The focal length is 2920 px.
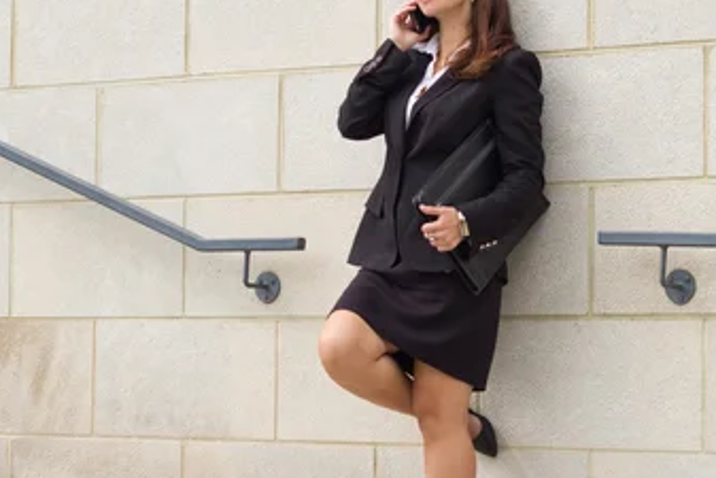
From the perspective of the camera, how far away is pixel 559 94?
6850 millimetres

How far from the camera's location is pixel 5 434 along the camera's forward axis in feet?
26.0

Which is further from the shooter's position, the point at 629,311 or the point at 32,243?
the point at 32,243

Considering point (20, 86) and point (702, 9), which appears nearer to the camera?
point (702, 9)

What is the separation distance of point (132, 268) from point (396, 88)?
3.79ft

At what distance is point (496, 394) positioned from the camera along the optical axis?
6.94 meters

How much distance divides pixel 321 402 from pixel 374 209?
63 centimetres

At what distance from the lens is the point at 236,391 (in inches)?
293

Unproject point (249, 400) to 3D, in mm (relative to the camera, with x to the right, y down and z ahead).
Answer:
(-275, 410, 7426)

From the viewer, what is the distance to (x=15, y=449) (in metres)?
7.90

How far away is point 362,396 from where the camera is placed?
6.76 meters

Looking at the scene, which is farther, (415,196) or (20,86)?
(20,86)

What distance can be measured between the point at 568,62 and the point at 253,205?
1.02 m

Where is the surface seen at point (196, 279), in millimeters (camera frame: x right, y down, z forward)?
(-419, 105, 7575)

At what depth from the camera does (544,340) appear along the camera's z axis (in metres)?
6.85

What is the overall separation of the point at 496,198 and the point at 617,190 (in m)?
0.32

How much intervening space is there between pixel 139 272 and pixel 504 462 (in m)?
1.29

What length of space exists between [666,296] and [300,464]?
1160mm

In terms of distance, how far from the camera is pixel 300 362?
7.32 m

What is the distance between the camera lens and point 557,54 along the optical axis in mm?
6860

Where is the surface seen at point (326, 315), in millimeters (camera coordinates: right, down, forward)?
(-79, 190, 7262)
